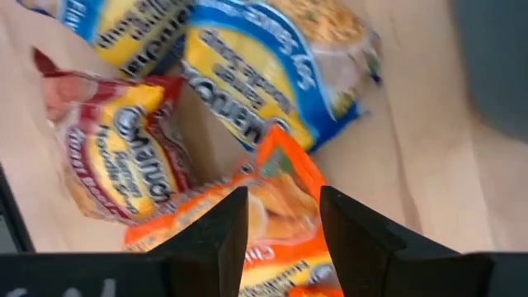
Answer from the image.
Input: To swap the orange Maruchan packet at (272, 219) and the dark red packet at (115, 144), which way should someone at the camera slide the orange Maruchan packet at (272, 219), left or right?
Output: left
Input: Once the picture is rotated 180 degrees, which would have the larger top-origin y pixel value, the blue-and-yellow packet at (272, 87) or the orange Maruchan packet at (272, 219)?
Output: the blue-and-yellow packet
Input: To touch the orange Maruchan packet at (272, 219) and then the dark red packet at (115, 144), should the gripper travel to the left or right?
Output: left
